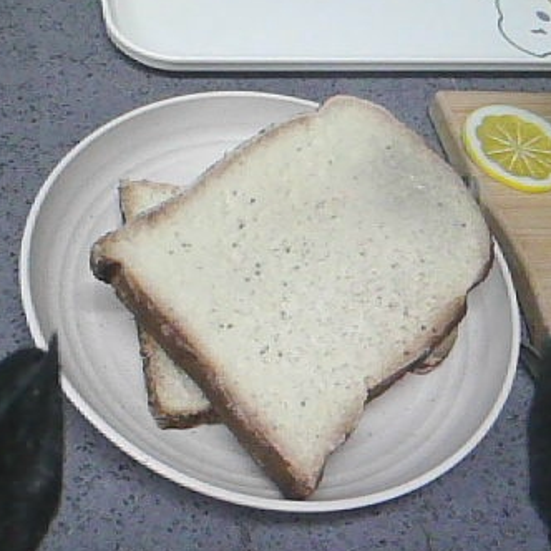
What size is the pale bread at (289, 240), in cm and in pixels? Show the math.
Physical size ~ 10.3 cm
Opposite edges: (221, 161), (402, 371)
Apparent size = sqrt((402 - 221)**2 + (371 - 161)**2) = 277 px
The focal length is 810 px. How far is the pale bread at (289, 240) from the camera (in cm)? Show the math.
Distance from the camera = focal length * physical size / apparent size = 810 * 10.3 / 277 = 30.1 cm
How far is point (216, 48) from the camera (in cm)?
44.5
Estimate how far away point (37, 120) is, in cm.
38.2
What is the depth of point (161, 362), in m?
0.295
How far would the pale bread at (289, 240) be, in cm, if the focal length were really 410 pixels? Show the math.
Distance from the camera = focal length * physical size / apparent size = 410 * 10.3 / 277 = 15.2 cm
